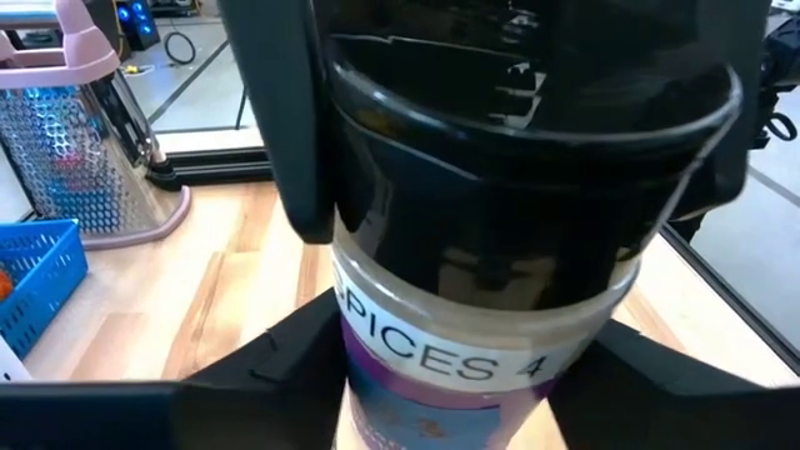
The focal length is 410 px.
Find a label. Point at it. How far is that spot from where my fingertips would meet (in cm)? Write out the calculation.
Where the fingertips would meet: pixel (441, 299), depth ≈ 11.0 cm
Label: pixel (463, 368), depth ≈ 6.5 cm
Forward = object depth - fingertip depth = 6.5 - 11.0 = -4.5 cm
Right of the fingertips ≈ -0.1 cm
Down from the fingertips ≈ 0.3 cm
Total distance = √(forward² + right² + down²) = √((-4.5)² + (-0.1)² + 0.3²) = 4.5 cm
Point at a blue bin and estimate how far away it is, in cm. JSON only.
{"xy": [26, 310], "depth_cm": 34.1}
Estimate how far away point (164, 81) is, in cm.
342.4
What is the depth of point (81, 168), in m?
0.420
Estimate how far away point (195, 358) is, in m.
0.340
